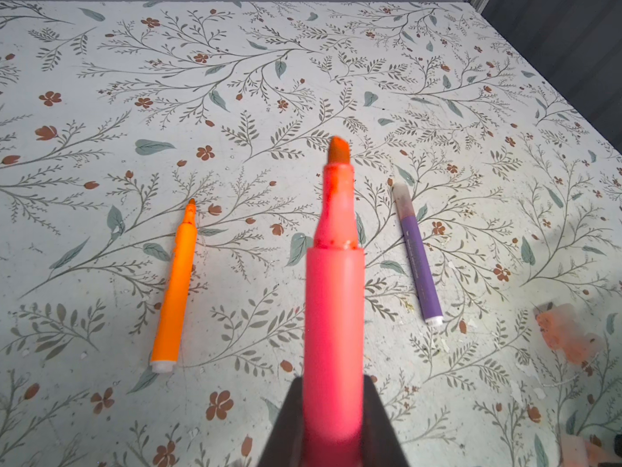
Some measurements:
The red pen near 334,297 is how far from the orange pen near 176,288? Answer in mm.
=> The distance is about 178 millimetres.
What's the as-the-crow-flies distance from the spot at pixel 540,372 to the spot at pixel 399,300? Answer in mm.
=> That's roughly 139 millimetres.
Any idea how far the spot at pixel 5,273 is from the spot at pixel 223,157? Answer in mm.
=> My estimate is 170 millimetres.
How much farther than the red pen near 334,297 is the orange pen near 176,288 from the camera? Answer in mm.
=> The orange pen near 176,288 sits 147 millimetres further back.
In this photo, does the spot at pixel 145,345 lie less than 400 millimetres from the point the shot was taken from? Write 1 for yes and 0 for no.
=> 1
